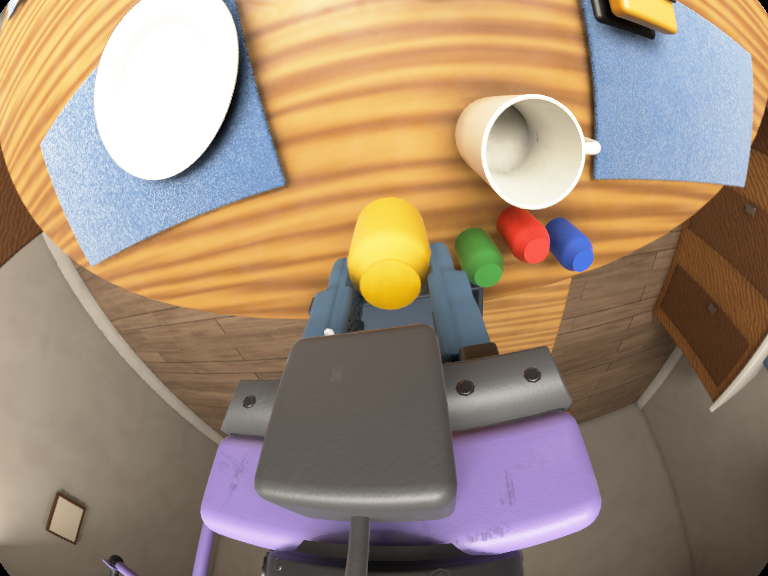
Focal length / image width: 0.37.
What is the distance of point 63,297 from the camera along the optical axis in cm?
115.3

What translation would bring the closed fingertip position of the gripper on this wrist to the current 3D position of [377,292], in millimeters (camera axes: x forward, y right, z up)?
(-25, -8, -11)

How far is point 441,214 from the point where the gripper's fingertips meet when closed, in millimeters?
158

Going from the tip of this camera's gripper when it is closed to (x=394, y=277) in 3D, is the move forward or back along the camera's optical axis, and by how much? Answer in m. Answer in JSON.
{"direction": "back", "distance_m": 0.031}

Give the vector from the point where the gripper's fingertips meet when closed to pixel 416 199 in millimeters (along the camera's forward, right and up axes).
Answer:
(122, 28, 81)

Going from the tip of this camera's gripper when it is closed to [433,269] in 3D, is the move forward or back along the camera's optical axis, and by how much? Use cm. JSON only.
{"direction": "back", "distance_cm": 3.1}

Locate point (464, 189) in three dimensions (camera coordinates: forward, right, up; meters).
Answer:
(0.271, 0.082, 0.101)

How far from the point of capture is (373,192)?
27.7 cm

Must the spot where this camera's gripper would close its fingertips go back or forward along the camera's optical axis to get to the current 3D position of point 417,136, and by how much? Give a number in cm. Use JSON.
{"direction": "forward", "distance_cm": 8.3}

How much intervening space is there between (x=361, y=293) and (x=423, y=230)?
47 mm

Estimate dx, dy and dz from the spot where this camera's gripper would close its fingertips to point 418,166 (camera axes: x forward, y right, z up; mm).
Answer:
(101, 28, 109)

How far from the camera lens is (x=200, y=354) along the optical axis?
1.718m

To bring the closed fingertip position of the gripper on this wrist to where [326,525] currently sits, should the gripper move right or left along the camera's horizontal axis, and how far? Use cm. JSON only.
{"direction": "left", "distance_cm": 1.7}

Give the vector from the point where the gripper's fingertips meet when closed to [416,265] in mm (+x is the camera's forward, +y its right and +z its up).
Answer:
(-31, 9, 1)

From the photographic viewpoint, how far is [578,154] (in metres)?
0.160

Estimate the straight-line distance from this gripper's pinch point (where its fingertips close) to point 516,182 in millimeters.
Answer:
156

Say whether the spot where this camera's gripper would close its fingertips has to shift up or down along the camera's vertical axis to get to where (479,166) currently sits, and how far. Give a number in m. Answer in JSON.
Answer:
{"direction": "up", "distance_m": 0.076}

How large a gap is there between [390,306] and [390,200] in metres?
0.065

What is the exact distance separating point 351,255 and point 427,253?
36 mm

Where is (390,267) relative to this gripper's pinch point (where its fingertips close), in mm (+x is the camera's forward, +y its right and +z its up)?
(-34, -2, 0)
